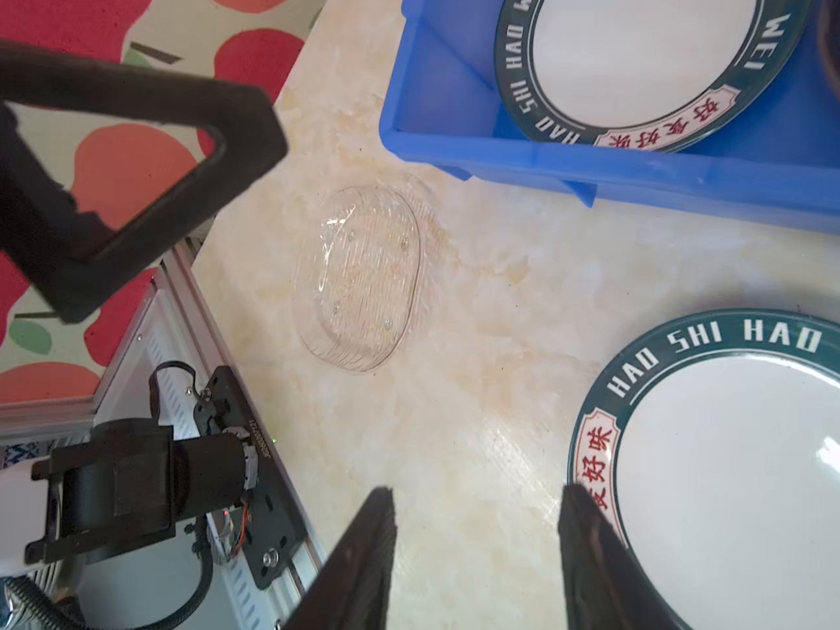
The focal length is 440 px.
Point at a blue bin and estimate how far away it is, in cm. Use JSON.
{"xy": [788, 178], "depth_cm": 14.5}
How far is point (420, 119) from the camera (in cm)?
26.5
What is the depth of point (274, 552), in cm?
37.6
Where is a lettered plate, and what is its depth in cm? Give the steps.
Position in the image: (657, 4)
Edges: (499, 18), (806, 18)
Size in the image = 806 - 499 = 307 px
Real size ≈ 17.8 cm
Distance = focal length * real size / size in the image = 440 * 17.8 / 307 = 25.5 cm
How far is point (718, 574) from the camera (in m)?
0.215
